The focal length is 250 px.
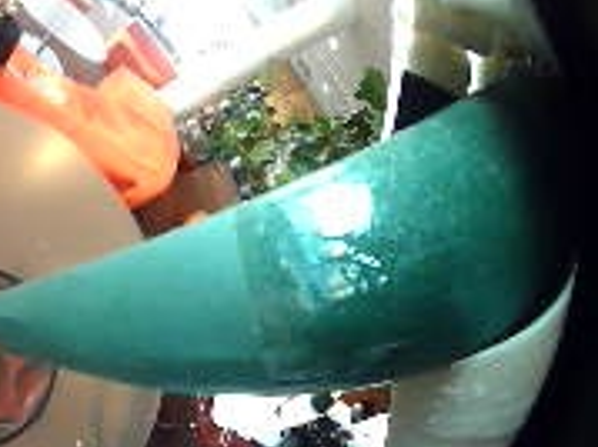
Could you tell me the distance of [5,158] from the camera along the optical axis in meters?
0.221

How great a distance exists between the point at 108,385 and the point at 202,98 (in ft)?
10.575

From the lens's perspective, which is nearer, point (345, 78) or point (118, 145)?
point (118, 145)

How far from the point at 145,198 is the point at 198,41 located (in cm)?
438.7

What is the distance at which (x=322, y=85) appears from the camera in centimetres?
549.7

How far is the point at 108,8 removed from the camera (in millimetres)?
2744

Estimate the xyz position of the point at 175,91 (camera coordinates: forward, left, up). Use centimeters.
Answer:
(264.7, 135.5, 168.2)

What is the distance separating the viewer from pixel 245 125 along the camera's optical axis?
7.512 ft

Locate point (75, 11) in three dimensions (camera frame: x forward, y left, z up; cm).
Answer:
(108.1, 155.3, 190.4)

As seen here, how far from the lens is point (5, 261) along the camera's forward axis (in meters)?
0.197

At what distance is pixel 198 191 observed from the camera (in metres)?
3.461

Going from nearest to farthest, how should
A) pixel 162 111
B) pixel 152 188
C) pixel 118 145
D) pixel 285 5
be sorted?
pixel 118 145, pixel 152 188, pixel 162 111, pixel 285 5

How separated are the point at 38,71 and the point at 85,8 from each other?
7.370ft

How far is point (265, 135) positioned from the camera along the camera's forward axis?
2359 mm

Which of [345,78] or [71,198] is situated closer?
[71,198]

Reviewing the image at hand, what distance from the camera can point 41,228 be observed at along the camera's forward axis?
11.31 inches

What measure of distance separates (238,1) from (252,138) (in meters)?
3.731

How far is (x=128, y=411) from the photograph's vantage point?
0.381 meters

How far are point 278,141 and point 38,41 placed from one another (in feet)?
8.185

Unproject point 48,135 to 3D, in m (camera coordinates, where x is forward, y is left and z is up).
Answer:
(0.347, 0.541, 0.215)

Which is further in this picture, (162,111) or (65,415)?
(162,111)

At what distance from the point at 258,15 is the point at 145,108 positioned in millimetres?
3952

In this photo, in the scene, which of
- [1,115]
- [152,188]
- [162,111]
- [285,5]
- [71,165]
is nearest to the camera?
[1,115]
